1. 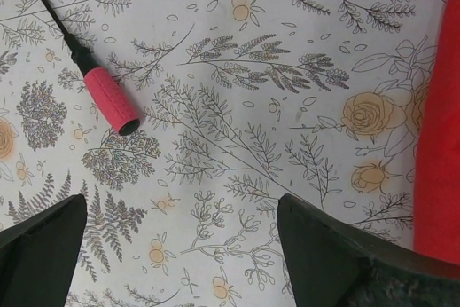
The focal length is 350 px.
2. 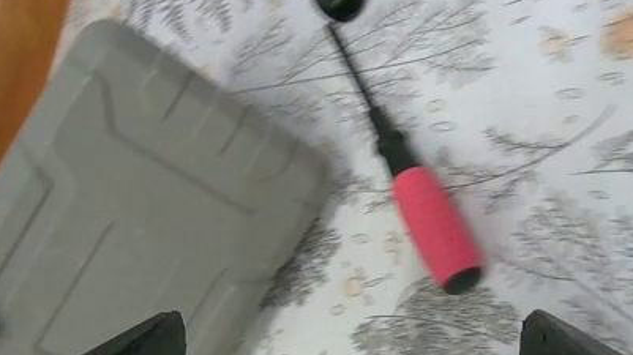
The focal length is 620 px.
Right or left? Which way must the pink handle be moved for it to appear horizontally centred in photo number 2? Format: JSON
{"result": "left"}

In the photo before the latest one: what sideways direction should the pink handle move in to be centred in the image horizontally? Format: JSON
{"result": "right"}

